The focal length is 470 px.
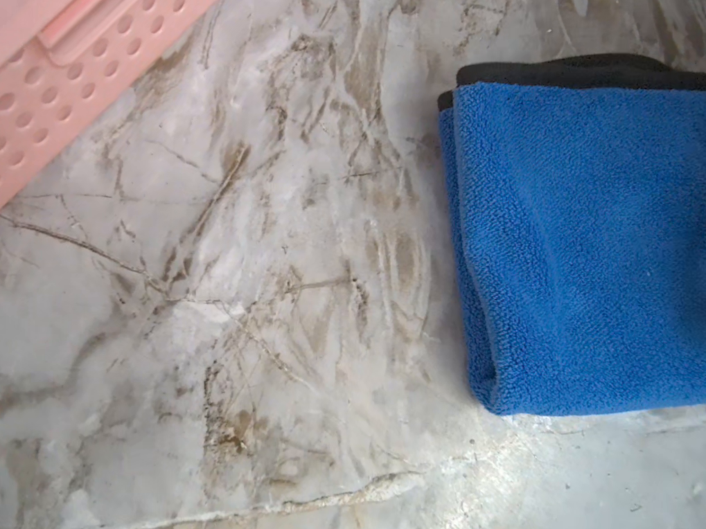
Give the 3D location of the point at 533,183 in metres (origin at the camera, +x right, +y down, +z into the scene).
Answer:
(0.080, -0.033, 0.234)

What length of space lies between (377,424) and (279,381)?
5.1cm

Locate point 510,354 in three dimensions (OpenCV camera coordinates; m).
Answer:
(0.066, 0.038, 0.214)

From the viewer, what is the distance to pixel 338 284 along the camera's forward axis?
232 mm

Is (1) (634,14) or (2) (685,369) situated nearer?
(2) (685,369)

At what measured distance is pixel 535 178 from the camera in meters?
0.23

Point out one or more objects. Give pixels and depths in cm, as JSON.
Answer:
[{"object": "blue dishcloth", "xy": [630, 232], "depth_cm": 24.6}]

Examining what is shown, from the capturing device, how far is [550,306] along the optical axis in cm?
22.5

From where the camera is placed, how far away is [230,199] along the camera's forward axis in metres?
0.23

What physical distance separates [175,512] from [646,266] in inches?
9.66

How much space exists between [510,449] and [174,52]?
0.25 m

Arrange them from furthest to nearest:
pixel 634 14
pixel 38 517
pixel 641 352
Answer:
1. pixel 634 14
2. pixel 641 352
3. pixel 38 517

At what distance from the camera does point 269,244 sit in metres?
0.23

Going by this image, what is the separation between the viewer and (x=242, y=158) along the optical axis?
0.775 ft

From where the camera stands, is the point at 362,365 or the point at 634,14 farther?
the point at 634,14

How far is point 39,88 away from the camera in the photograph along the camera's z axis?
0.17 meters

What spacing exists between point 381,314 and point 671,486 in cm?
15.7

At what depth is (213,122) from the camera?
237 mm
